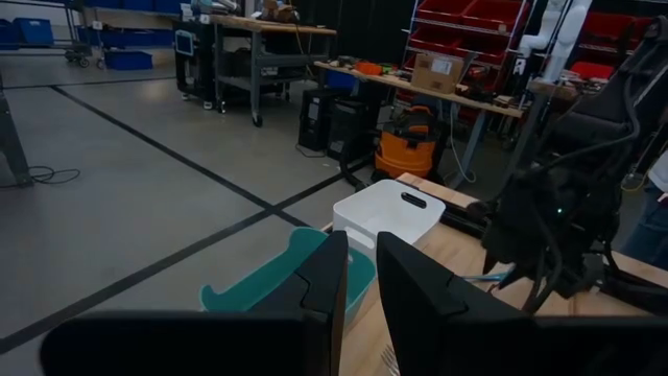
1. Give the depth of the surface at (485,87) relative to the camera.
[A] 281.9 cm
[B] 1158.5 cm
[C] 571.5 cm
[A]
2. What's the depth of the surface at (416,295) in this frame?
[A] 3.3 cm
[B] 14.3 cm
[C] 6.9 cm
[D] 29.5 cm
[C]
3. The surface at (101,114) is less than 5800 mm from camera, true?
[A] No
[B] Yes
[B]
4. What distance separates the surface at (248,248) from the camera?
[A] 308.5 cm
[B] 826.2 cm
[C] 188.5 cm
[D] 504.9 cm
[C]
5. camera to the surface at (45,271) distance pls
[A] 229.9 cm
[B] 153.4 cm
[B]
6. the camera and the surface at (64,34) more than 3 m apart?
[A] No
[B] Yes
[B]
